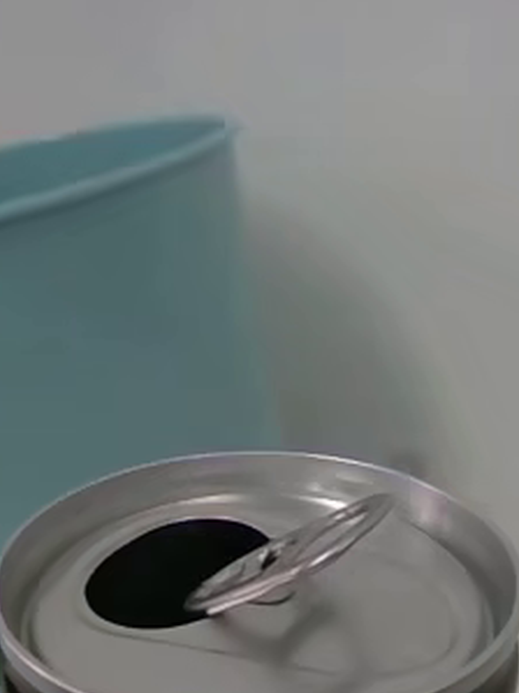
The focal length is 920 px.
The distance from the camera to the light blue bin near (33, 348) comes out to 24.8 centimeters.
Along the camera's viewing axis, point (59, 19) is 40.6 centimeters out.
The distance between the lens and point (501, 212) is 37.0 centimeters.
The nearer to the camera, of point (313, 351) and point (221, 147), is point (221, 147).
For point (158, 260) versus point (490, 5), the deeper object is point (490, 5).
